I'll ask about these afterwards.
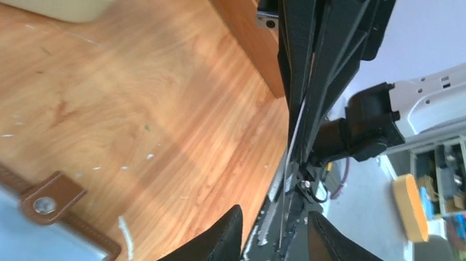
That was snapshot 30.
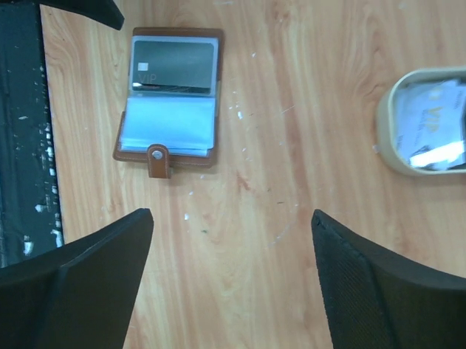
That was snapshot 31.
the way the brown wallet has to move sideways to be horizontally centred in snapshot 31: right.
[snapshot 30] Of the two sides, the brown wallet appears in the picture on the left.
